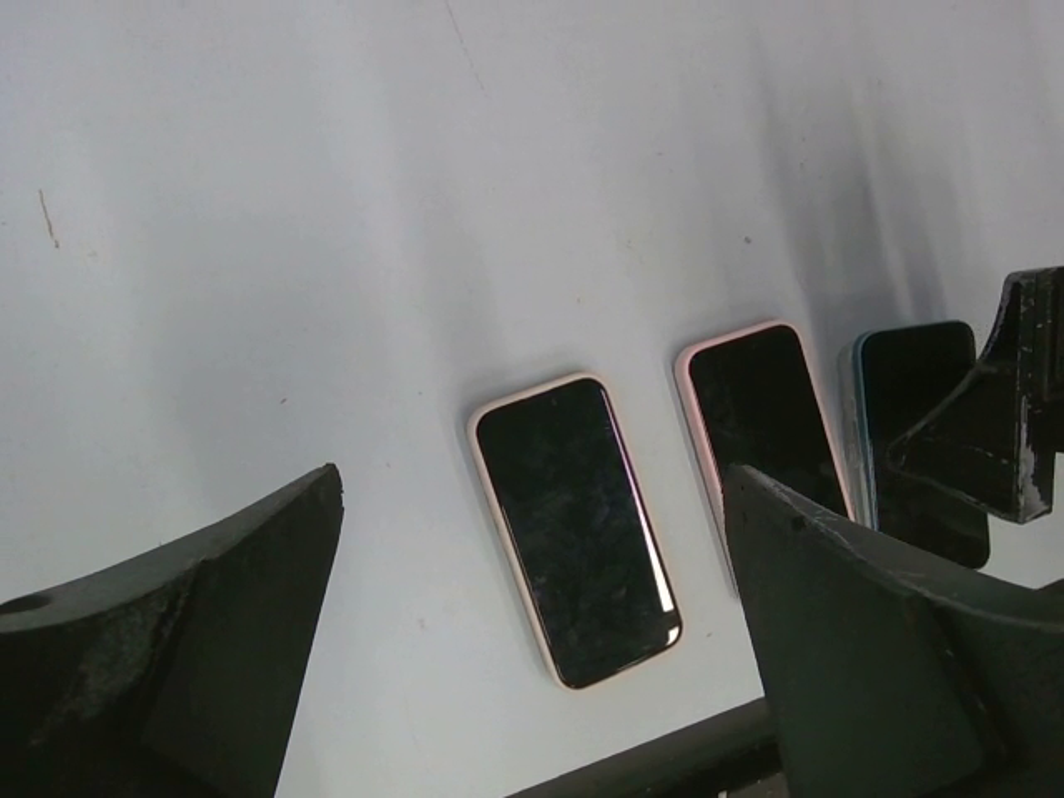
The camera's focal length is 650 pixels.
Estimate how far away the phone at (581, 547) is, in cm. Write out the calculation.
Real span ≈ 14.7 cm
Edge pixels: (529, 389), (622, 670)
Span in the image = √((622 - 529)² + (670 - 389)²) = 296 px
Distance = focal length × real span / span in the image = 650 × 14.7 / 296 = 32.3 cm
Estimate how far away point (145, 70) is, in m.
0.28
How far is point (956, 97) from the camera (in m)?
0.39
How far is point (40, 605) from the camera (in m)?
0.07
